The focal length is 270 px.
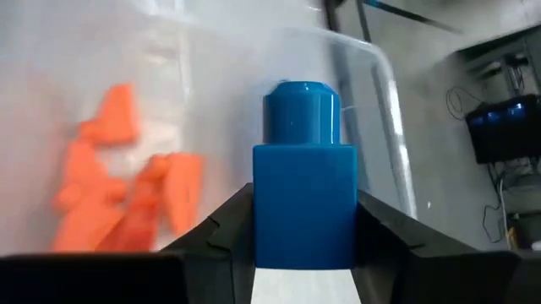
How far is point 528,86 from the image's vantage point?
2.445 metres

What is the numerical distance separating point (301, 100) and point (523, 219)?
329.3cm

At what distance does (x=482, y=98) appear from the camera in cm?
274.2

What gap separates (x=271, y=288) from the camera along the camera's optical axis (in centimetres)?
38.7

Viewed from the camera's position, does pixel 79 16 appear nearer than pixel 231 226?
No

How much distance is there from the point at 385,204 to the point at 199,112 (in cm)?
34.7

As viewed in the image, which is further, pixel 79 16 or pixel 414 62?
pixel 414 62

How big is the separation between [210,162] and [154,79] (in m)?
0.137

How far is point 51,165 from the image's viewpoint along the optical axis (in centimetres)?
29.8

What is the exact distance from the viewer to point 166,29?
39.8 cm

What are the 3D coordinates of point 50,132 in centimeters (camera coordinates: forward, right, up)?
(30.4, -24.6, 2.1)

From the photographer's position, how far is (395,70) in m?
2.124

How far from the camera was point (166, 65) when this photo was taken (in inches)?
15.19

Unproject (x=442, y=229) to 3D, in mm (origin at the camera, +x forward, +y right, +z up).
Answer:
(1977, 1258, -573)

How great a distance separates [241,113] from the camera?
42.7 centimetres

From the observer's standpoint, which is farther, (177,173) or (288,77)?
(288,77)

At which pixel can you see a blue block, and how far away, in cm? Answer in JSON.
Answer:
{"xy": [305, 203], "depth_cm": 8.4}

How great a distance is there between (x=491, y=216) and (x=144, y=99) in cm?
293.4
